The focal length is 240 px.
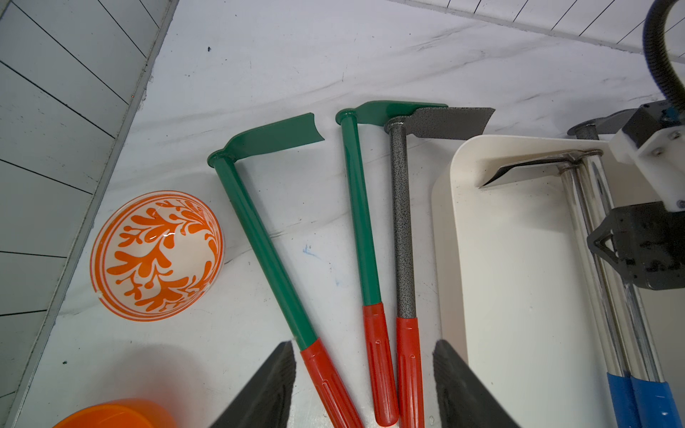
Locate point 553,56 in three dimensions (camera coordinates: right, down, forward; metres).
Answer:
(0.346, -0.257, 0.414)

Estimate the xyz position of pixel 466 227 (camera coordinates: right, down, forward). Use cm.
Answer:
(15.1, 1.5, 31.9)

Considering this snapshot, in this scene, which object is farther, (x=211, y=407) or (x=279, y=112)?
(x=279, y=112)

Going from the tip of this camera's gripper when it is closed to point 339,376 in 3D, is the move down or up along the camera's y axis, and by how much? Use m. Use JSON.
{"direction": "down", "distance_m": 0.109}

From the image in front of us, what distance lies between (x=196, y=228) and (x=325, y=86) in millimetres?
247

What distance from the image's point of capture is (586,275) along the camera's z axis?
302 millimetres

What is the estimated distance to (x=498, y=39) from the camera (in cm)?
41.0

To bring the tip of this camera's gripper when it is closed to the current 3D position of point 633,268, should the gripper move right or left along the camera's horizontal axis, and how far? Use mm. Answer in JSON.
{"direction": "right", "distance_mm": 244}

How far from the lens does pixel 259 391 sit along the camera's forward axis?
6.8 centimetres

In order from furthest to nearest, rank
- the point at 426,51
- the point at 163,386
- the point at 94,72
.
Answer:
the point at 426,51
the point at 94,72
the point at 163,386

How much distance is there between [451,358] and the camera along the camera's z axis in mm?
80

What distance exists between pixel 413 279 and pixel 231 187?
0.231 metres

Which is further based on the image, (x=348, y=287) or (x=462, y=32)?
(x=462, y=32)

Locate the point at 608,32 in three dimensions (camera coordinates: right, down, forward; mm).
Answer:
(472, -318, 442)

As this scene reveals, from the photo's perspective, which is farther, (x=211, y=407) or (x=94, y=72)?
(x=94, y=72)

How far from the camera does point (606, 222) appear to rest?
9.52 inches

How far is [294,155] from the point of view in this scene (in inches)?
12.57

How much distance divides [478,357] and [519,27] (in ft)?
1.708

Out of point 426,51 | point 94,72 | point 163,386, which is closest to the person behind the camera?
point 163,386

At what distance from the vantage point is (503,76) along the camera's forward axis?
1.284ft

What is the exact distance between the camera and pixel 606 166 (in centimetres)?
30.2

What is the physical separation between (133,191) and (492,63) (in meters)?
0.545

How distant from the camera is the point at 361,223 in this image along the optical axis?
28.1cm

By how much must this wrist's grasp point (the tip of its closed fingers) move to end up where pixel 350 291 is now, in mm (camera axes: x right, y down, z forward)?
(-2, 35, 191)

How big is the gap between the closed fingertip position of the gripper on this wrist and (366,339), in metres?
0.185

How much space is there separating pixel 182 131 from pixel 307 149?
0.529ft

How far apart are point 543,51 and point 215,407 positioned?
67.3 centimetres
